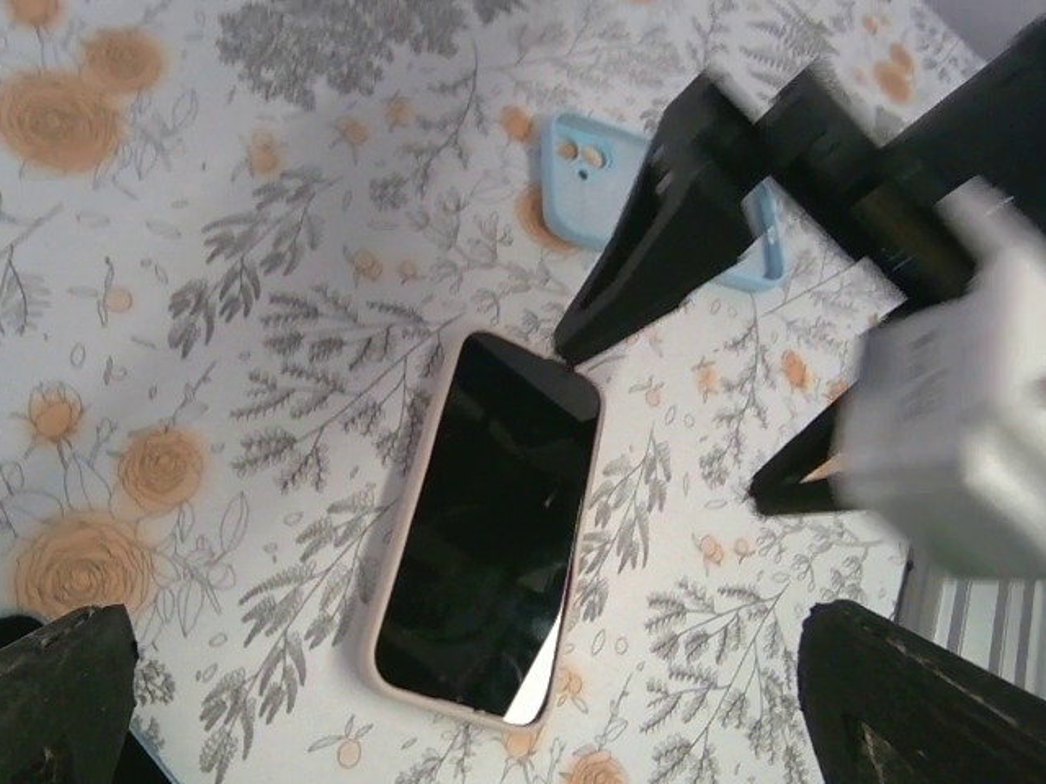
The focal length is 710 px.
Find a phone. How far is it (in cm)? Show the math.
Position in the image: (469, 605)
Edges: (448, 713), (524, 347)
Apparent size = sqrt((524 - 448)^2 + (713 - 347)^2) = 374 px
True size: about 15.3 cm
Distance = focal length * true size / apparent size = 710 * 15.3 / 374 = 29.0 cm
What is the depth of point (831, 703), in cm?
8.7
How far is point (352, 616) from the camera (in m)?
0.253
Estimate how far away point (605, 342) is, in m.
0.205
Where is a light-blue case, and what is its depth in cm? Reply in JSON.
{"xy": [589, 147], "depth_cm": 38.3}
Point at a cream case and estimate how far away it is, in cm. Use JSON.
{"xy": [440, 706], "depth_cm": 25.0}
